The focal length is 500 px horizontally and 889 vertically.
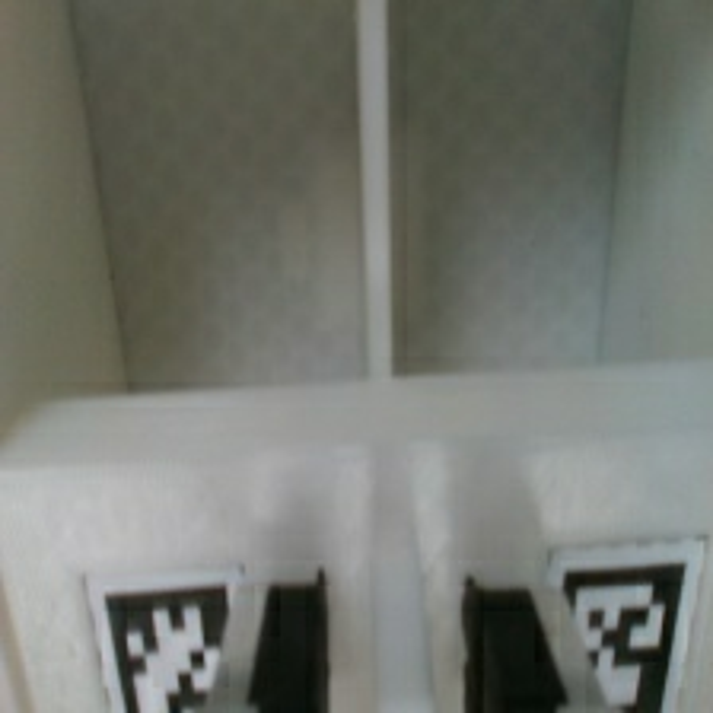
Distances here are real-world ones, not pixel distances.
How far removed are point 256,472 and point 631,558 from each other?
5.5 cm

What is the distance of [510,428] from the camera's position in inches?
2.81

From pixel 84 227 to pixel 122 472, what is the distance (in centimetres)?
5.1

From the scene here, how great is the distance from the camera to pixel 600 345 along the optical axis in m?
0.132

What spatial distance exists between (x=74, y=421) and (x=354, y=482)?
42 millimetres

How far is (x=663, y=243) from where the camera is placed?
0.335ft

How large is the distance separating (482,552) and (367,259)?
0.031 metres

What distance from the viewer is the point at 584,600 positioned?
0.076 m

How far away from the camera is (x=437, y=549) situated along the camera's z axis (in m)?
0.074

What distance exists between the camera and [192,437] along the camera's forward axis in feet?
0.238

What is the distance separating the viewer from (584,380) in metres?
0.078

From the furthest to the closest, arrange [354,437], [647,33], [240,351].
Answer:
[240,351] → [647,33] → [354,437]

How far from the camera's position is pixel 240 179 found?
11.8 centimetres

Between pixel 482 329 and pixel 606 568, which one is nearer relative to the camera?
pixel 606 568

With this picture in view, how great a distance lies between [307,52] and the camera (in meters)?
0.112

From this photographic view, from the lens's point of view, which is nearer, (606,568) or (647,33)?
(606,568)

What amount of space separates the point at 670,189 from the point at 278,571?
8.6 cm

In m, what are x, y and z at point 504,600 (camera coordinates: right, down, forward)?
(0.021, 0.021, 0.074)

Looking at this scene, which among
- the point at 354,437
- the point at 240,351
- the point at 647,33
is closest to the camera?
the point at 354,437

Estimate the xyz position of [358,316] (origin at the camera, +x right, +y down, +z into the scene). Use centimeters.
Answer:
(-0.1, -0.5, 12.8)

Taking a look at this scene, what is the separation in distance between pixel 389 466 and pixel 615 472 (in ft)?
0.105

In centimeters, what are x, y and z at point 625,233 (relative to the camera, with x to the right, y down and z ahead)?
(6.2, -1.5, 11.8)

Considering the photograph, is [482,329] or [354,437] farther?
[482,329]
